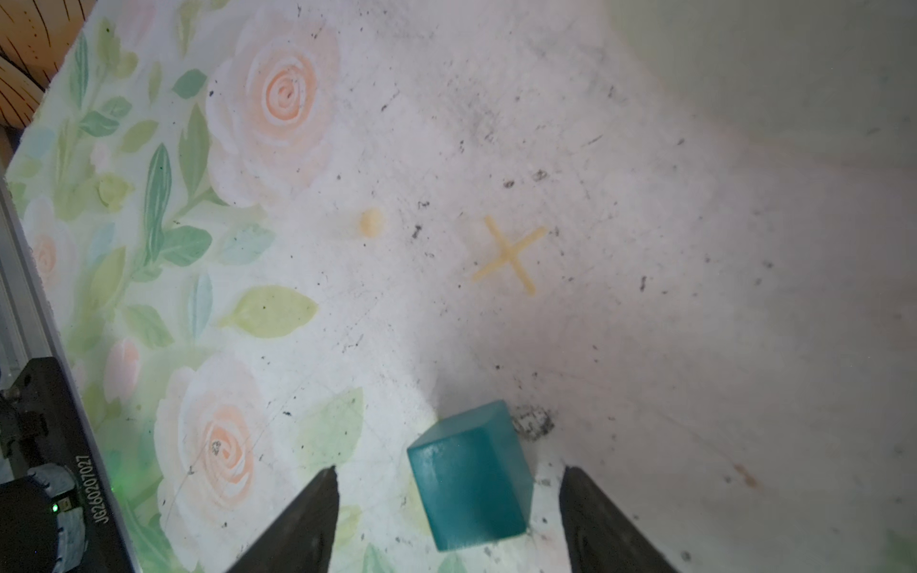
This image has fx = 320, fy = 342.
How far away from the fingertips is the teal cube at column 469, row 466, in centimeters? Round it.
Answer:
1 cm
